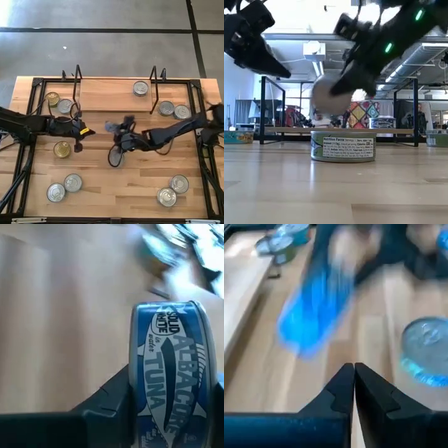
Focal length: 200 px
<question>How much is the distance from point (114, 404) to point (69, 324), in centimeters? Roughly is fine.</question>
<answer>18 centimeters.</answer>
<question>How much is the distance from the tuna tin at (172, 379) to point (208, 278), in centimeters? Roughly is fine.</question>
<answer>48 centimeters.</answer>
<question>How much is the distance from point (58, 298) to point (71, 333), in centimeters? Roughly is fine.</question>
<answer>4 centimeters.</answer>
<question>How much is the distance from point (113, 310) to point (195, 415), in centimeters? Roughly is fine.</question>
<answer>22 centimeters.</answer>
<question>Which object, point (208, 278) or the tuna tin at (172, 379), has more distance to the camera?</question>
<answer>Point (208, 278).</answer>
